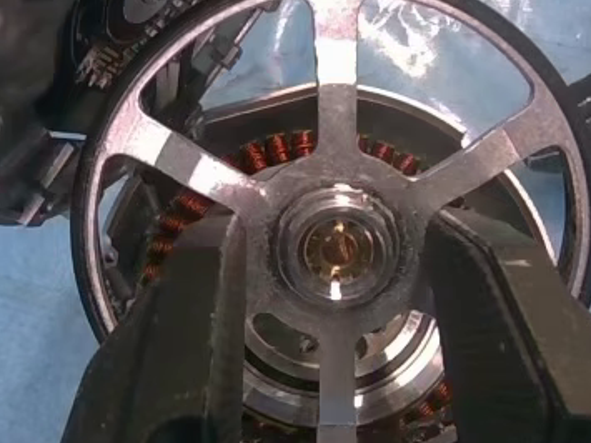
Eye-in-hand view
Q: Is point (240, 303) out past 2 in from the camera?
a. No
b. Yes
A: b
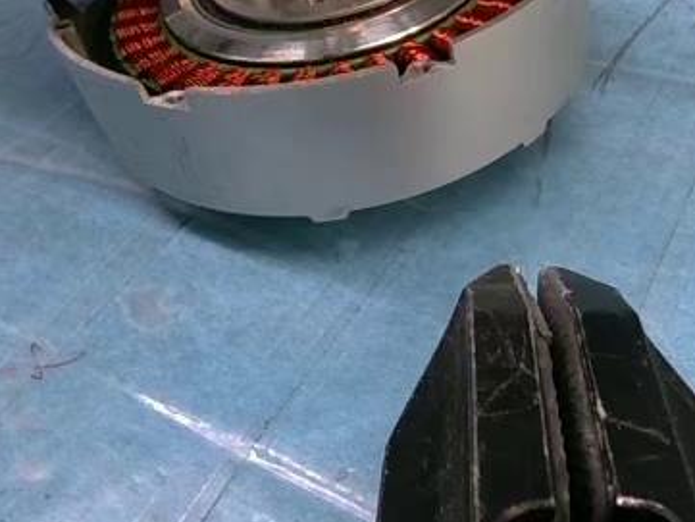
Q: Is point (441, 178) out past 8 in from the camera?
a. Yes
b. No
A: b
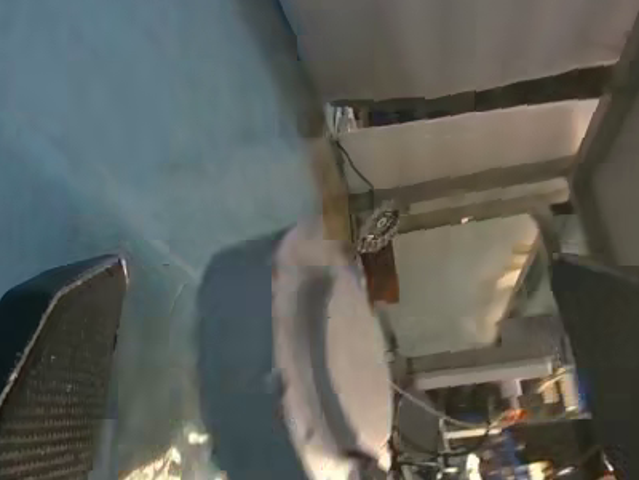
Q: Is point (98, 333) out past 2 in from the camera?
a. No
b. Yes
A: b
